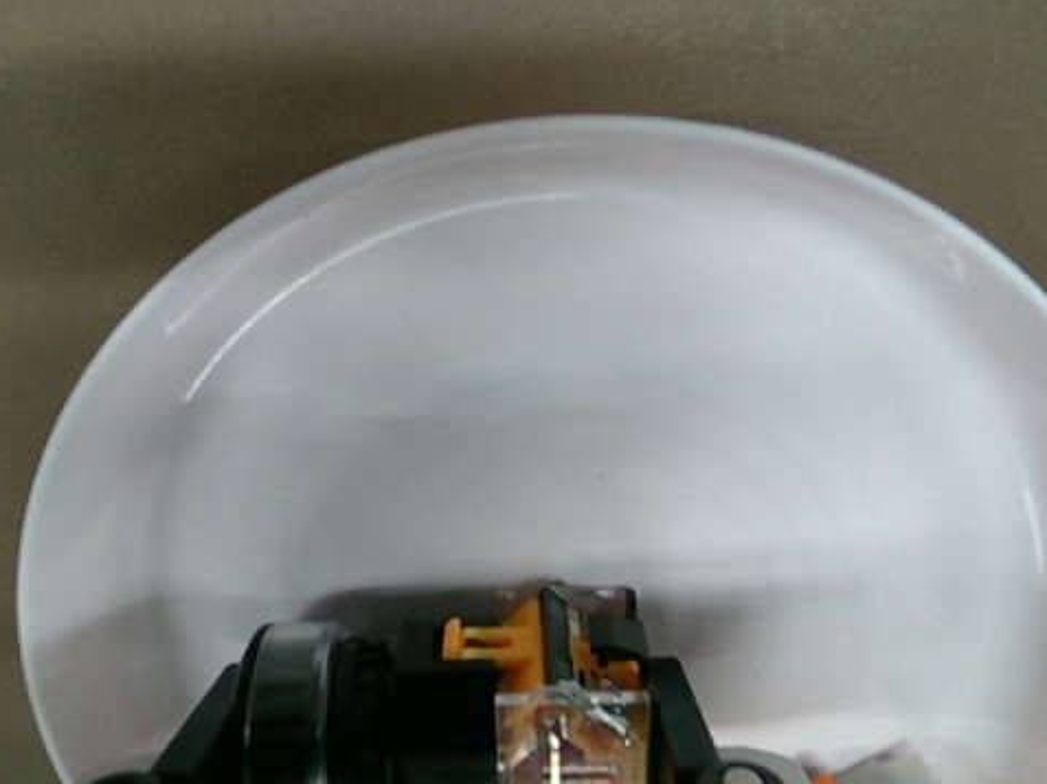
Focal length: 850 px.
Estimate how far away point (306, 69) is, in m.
0.12
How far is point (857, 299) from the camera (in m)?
0.13
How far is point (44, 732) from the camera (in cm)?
14.7
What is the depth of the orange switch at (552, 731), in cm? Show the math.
Actual span ≈ 2.4 cm
Edge pixels: (497, 749), (648, 701)
Span in the image = sqrt((648 - 497)^2 + (749 - 701)^2) = 158 px
Depth = focal length * actual span / span in the image = 850 * 2.4 / 158 = 12.9 cm
